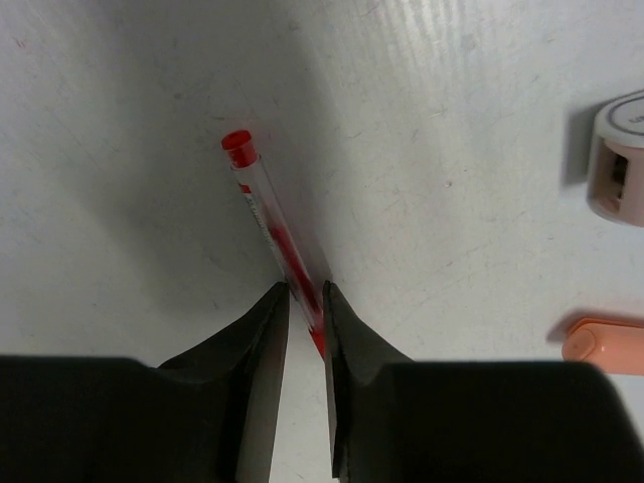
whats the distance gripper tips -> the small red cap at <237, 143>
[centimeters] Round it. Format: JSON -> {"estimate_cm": 6}
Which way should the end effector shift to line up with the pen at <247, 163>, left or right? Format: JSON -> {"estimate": "left"}
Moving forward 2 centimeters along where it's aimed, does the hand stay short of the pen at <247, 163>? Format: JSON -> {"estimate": false}
